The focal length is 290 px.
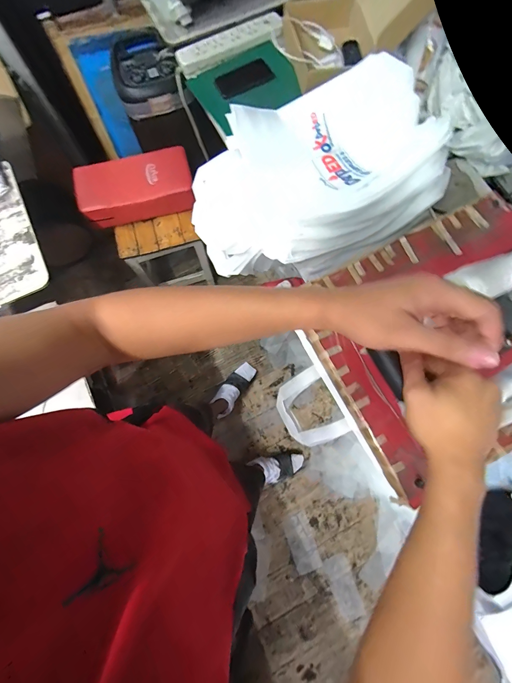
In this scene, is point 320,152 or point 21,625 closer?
point 21,625

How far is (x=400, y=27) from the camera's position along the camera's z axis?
2.387ft

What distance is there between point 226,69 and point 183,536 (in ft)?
3.794

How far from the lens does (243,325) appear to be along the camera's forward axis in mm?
291

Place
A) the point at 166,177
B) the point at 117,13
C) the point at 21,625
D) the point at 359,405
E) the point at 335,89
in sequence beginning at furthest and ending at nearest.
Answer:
the point at 117,13
the point at 166,177
the point at 335,89
the point at 359,405
the point at 21,625

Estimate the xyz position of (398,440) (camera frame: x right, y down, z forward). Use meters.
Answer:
(0.225, 0.157, 0.463)

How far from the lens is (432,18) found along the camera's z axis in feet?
2.339

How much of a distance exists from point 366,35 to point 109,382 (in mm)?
1554

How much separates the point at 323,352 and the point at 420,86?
83.3 centimetres

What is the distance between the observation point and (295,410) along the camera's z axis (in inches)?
55.69

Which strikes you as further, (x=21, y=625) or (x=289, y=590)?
(x=289, y=590)

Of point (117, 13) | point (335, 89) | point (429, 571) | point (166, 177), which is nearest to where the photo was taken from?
point (429, 571)

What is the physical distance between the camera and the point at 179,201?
1.070 m

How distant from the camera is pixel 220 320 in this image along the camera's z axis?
28.7 centimetres

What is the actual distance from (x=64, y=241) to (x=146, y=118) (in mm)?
726

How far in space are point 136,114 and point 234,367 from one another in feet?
3.446

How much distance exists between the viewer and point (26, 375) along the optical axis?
24.4cm

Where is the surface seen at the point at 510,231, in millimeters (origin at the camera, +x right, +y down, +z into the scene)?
(452, -195, 521)

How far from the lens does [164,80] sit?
96.8cm

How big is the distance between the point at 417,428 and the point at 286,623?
1.451 meters

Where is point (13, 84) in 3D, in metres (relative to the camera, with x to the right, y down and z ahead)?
(-0.943, -0.997, 1.138)

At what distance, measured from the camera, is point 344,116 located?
0.669 metres

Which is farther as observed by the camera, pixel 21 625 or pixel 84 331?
pixel 84 331
